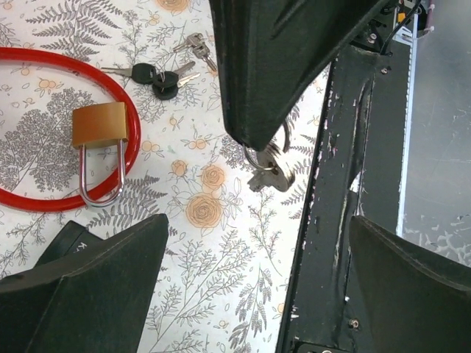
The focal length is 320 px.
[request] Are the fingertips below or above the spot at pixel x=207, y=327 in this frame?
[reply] above
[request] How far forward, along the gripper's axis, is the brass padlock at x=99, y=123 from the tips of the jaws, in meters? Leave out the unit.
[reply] 0.178
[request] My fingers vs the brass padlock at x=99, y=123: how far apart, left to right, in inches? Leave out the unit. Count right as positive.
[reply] -6.7
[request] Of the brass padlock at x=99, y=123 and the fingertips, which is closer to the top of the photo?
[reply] the brass padlock at x=99, y=123
